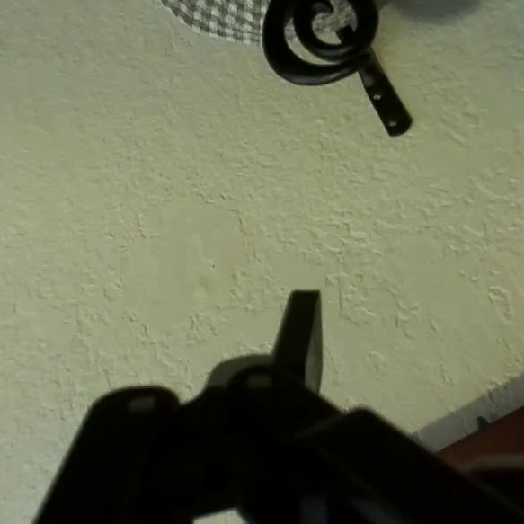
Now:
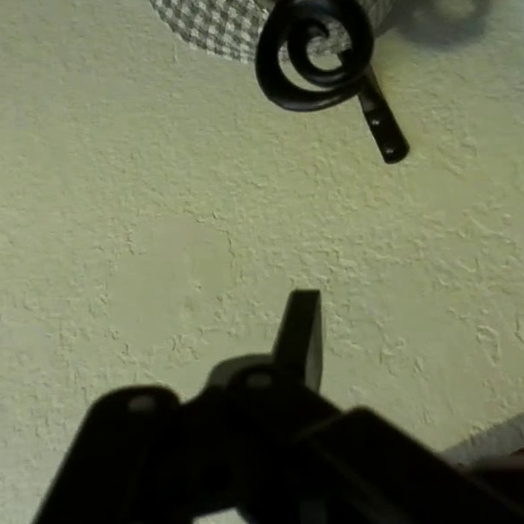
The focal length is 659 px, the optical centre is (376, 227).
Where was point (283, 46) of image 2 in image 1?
[289, 22]
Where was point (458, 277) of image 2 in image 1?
[467, 241]
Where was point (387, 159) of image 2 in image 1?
[391, 132]
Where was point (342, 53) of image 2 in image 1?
[341, 30]
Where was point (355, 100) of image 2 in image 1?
[356, 76]
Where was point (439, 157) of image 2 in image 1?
[442, 127]
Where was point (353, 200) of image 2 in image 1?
[360, 174]
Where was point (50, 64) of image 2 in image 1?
[46, 56]
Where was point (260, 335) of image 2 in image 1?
[276, 310]
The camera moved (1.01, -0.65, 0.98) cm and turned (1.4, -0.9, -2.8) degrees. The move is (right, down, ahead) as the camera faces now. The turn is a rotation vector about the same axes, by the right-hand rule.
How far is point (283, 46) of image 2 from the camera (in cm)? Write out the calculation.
In image 1: (289, 22)
Lens distortion: small
Without the rotation = (289, 22) rotated by (-1.4, 0.9, 2.8) degrees = (310, 36)
Disparity in x = 310 − 283 = 27 px
Pixels from centre = 310 − 376 = -66 px
Depth = (focal length × move right − pixels from centre × move ahead) ÷ disparity = (659 × 1.01 − (-66) × 0.98) ÷ 27 = (665.59 − (-64.68)) ÷ 27 = 730.27 ÷ 27 = 27.0 cm
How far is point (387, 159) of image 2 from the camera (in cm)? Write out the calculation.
In image 1: (391, 132)
Lens distortion: small
Without the rotation = (391, 132) rotated by (-1.4, 0.9, 2.8) degrees = (406, 149)
Disparity in x = 406 − 387 = 19 px
Pixels from centre = 406 − 376 = 30 px
Depth = (focal length × move right − pixels from centre × move ahead) ÷ disparity = (659 × 1.01 − 30 × 0.98) ÷ 19 = (665.59 − 29.4) ÷ 19 = 636.19 ÷ 19 = 33.5 cm
